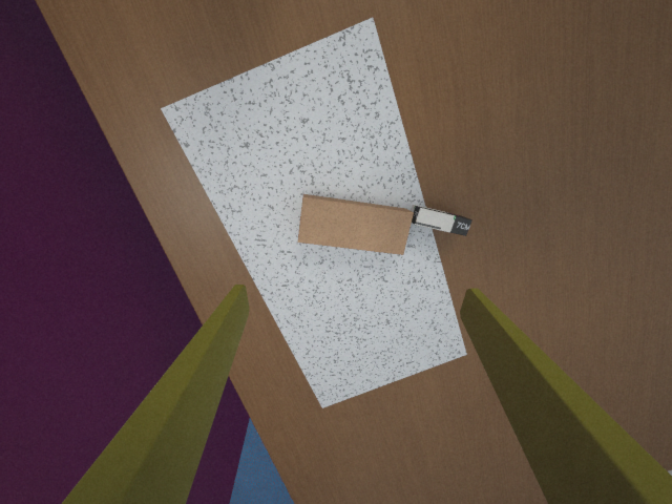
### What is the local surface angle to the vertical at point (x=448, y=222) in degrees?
89

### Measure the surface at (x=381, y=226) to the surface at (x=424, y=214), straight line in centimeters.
5.3

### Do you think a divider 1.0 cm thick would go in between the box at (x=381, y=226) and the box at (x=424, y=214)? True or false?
False

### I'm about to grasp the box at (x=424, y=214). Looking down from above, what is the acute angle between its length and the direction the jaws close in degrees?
12

